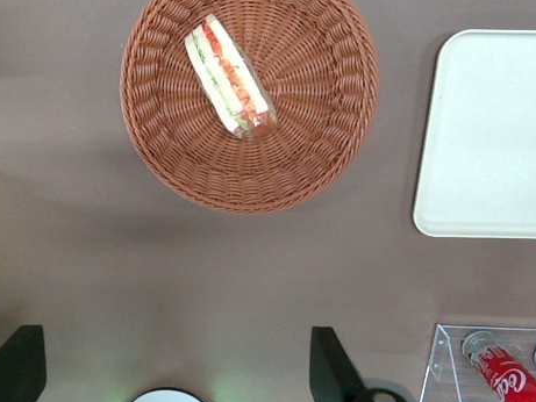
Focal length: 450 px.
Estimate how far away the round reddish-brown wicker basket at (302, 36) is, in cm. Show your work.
Real size ~ 28.7 cm
Edge pixels: (121, 83), (377, 83)
Size in pixels = 377 - 121 = 256 px
Distance from the camera = focal length * real size / size in pixels = 450 * 28.7 / 256 = 50.4 cm
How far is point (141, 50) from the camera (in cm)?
50.8
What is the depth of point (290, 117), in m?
0.56
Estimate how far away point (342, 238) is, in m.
0.62
